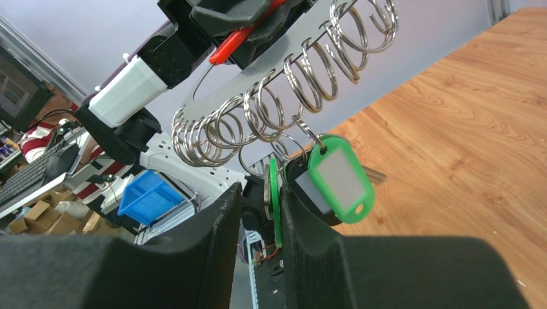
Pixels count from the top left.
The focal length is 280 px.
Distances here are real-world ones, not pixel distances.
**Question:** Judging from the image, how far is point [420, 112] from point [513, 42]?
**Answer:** 26.3cm

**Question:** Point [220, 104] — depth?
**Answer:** 11.7cm

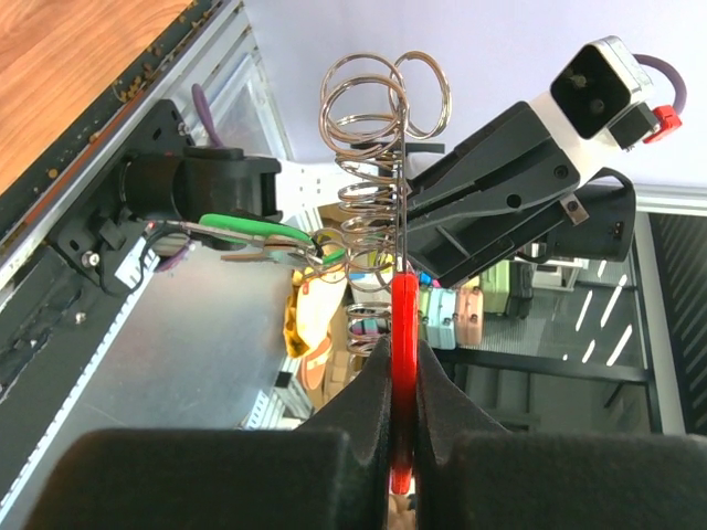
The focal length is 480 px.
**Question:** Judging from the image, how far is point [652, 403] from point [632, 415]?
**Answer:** 35.6cm

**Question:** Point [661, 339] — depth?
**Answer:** 351.3cm

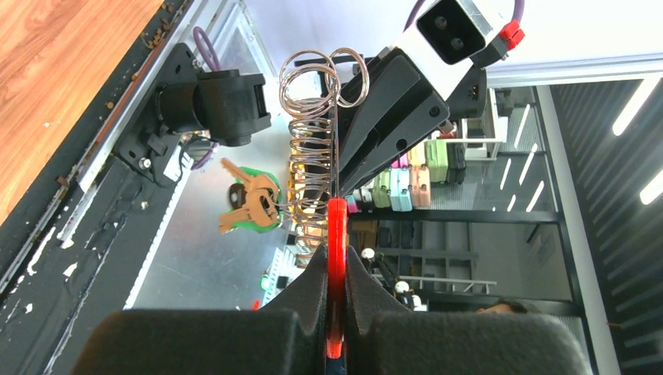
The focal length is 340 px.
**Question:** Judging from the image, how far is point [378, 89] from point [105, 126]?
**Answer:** 32.8cm

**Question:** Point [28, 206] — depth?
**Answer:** 30.2cm

